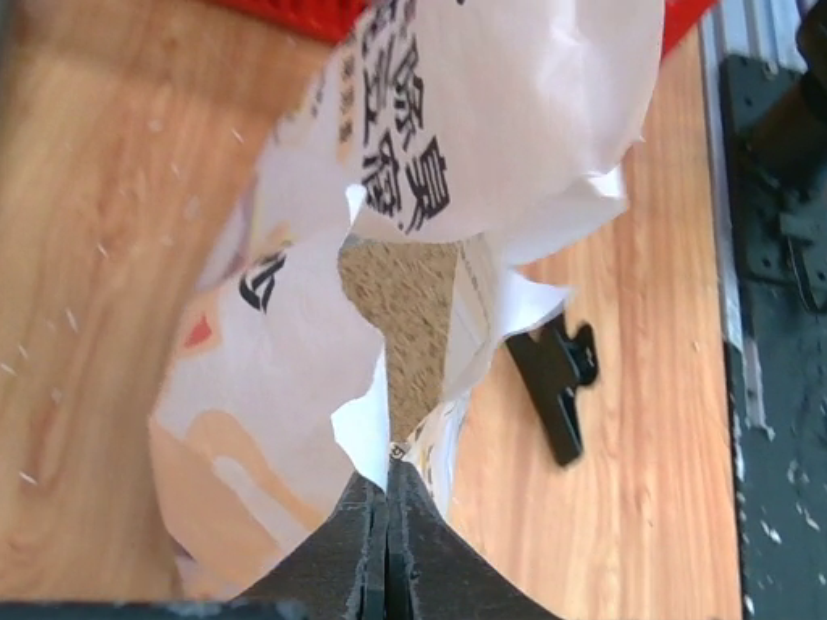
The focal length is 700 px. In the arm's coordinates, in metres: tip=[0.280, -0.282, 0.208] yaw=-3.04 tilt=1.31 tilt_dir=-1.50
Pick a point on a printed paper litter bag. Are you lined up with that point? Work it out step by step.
Printed paper litter bag: pixel (449, 144)
Where the gripper would land if lowered straight down: (387, 475)
Offset right in the image ≈ 0.011 m
Offset up in the image ≈ 0.075 m
Image right, in the arm's axes = (cos(yaw), sin(yaw)) = (cos(-3.04), sin(-3.04)) = (-0.995, -0.101)
Image up, in the arm's axes = (-sin(yaw), cos(yaw)) = (0.101, -0.995)
Move = offset right × image right + offset up × image up = 0.011 × (-0.995, -0.101) + 0.075 × (0.101, -0.995) = (-0.003, -0.076) m
New position = tip + move = (0.280, -0.282) + (-0.003, -0.076) = (0.277, -0.358) m
Distance to move = √((-0.003)² + (-0.076)²) = 0.076 m
Lined up (within 0.02 m)? 0.076 ≥ 0.02, so no
